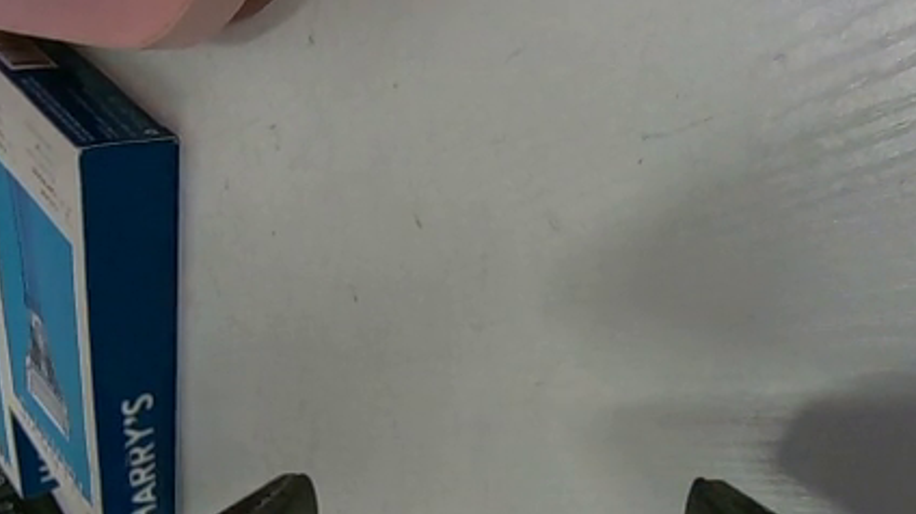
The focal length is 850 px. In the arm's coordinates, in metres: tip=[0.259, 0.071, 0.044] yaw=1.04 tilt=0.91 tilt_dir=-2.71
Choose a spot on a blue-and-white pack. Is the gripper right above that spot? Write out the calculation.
Blue-and-white pack: pixel (76, 160)
Going straight down, the gripper lands at: (630, 411)
Offset right in the picture ≈ -0.198 m
Offset up in the picture ≈ 0.031 m
Picture right, in the arm's axes = (cos(yaw), sin(yaw)) = (cos(1.04), sin(1.04)) = (0.506, 0.862)
Picture up, in the arm's axes = (-sin(yaw), cos(yaw)) = (-0.862, 0.506)
Move = offset right · picture right + offset up · picture up = -0.198 · (0.506, 0.862) + 0.031 · (-0.862, 0.506) = (-0.127, -0.155) m
Target = tip + move = (0.259, 0.071) + (-0.127, -0.155) = (0.132, -0.084) m
Distance to move = √((-0.127)² + (-0.155)²) = 0.200 m
Lined up (within 0.02 m)? 0.200 ≥ 0.02, so no
